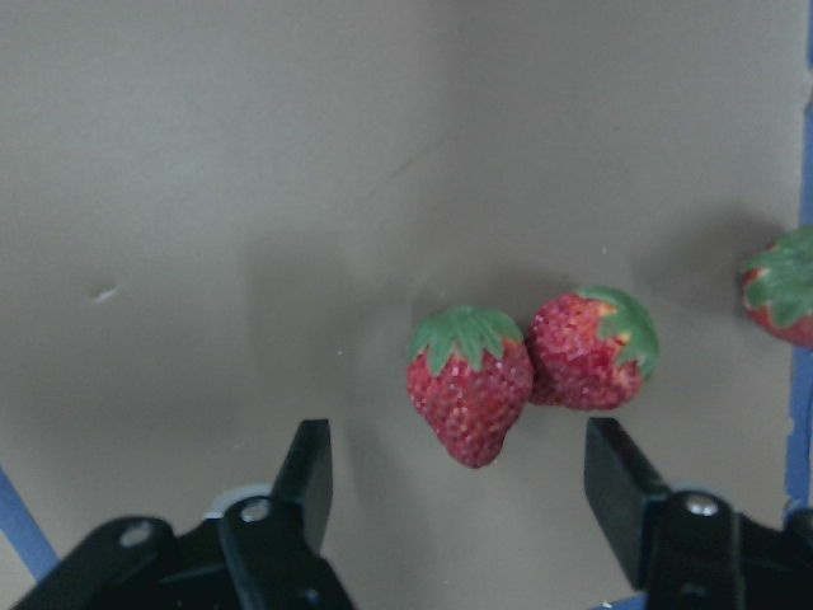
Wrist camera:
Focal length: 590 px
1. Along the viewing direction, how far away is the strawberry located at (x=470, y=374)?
About 13.7cm from the camera.
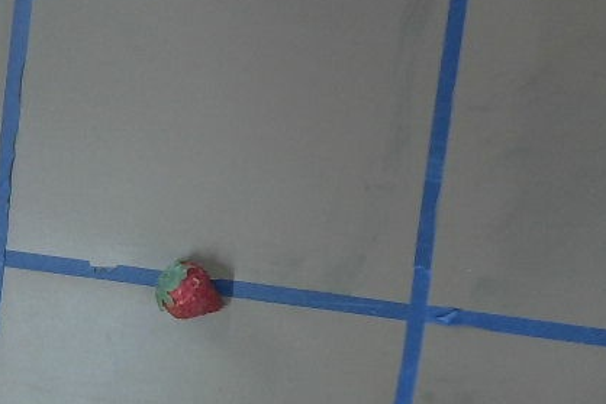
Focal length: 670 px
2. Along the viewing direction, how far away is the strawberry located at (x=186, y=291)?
About 35.8cm from the camera.
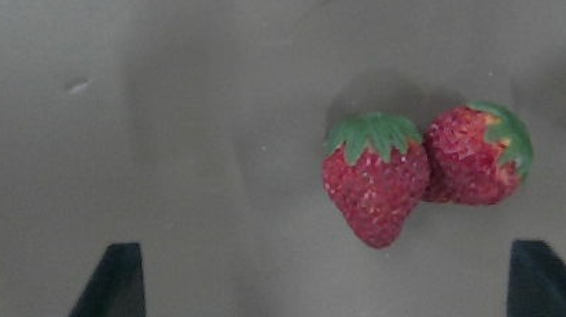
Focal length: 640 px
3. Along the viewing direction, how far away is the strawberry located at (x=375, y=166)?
About 18.1cm from the camera.
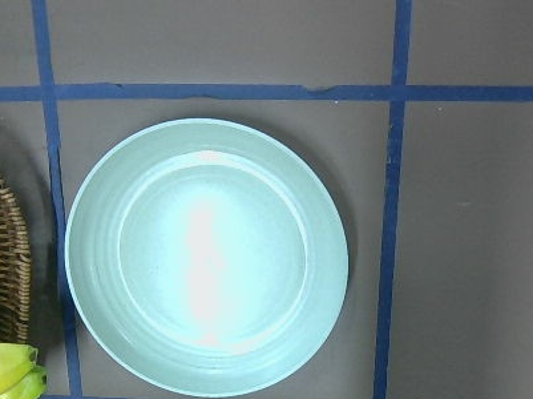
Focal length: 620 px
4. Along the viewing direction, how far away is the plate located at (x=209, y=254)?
About 44.7cm from the camera.
